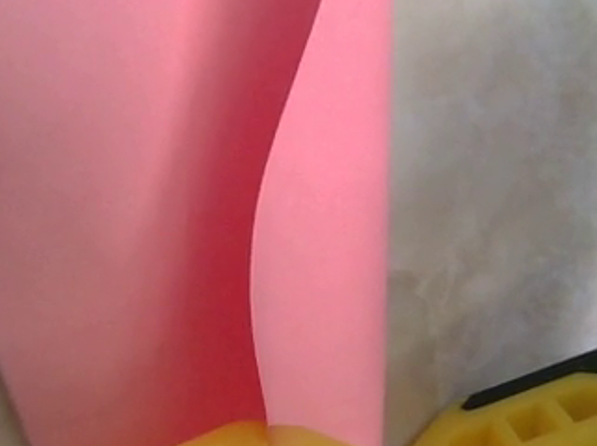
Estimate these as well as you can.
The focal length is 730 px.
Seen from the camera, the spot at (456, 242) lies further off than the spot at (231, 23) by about 57 mm.
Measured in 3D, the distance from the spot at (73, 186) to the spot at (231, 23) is 32 mm.
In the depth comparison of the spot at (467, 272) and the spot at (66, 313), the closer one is the spot at (66, 313).
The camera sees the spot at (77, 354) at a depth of 89 mm.
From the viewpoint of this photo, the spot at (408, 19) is 132 mm away.
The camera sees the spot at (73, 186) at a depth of 85 mm.
